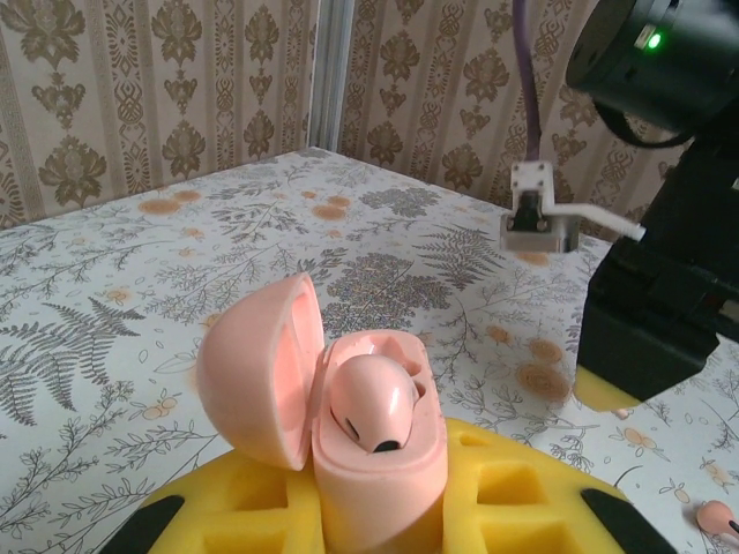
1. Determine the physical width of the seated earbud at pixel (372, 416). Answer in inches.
Roughly 0.5 inches.
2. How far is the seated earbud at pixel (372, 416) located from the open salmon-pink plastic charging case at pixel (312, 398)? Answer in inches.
Roughly 0.6 inches.
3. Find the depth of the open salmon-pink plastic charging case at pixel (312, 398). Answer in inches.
Close to 2.9 inches.
